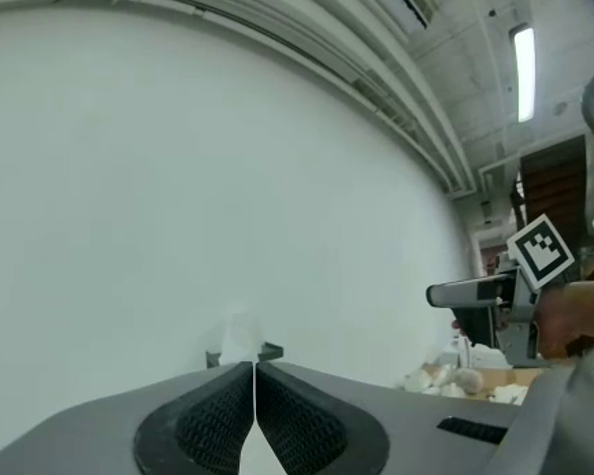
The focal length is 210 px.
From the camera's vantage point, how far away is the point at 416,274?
137.7 centimetres

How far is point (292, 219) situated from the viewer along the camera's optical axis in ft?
2.332

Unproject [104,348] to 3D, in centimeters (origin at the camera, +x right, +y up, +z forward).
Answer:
(-37.6, -22.1, 26.2)

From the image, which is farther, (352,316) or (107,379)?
(352,316)

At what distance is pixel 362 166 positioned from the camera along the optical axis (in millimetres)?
1217

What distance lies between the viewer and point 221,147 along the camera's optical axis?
600 mm

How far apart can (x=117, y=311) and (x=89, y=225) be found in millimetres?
203

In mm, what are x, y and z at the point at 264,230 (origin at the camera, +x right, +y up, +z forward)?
(-96, 22, 621)

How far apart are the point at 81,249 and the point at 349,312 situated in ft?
2.857

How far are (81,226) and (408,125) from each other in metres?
2.425

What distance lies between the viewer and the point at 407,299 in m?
1.185

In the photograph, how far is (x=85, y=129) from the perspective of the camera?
0.332 m

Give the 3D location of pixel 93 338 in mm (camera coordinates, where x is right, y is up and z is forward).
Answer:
(-395, -199, 253)

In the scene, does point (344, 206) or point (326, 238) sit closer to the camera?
point (326, 238)

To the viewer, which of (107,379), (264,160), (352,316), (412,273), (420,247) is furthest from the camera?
(420,247)

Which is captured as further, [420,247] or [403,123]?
[403,123]

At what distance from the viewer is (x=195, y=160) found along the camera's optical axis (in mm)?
526

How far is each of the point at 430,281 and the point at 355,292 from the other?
111.7cm

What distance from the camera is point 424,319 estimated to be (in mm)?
1352

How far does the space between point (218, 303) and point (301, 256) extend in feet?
1.067

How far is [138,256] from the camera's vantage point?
0.366m

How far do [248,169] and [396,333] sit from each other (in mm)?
1059

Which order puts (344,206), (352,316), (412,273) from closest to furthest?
(352,316), (344,206), (412,273)
